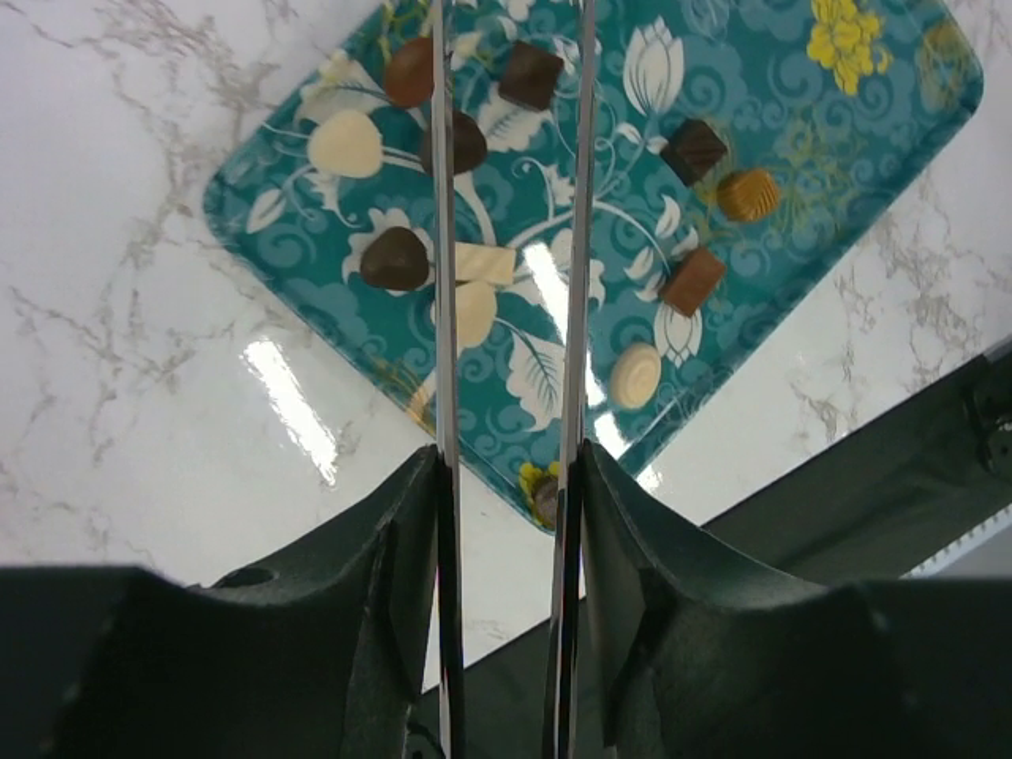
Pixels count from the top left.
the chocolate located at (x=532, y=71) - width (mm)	25
